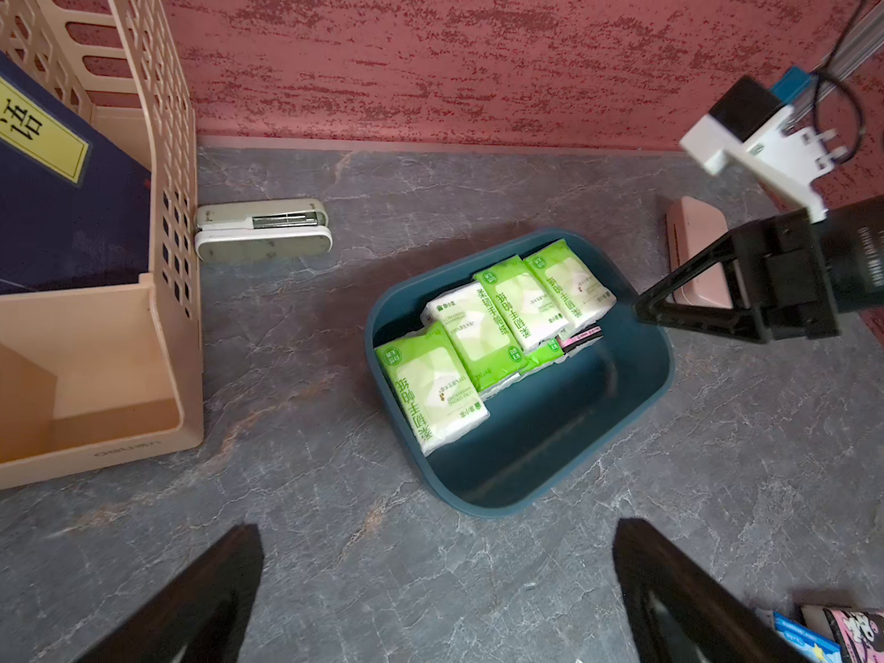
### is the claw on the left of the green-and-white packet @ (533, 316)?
Yes

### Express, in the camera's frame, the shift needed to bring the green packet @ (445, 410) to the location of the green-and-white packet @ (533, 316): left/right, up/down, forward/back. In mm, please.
Right 72mm, then up 59mm, then forward 57mm

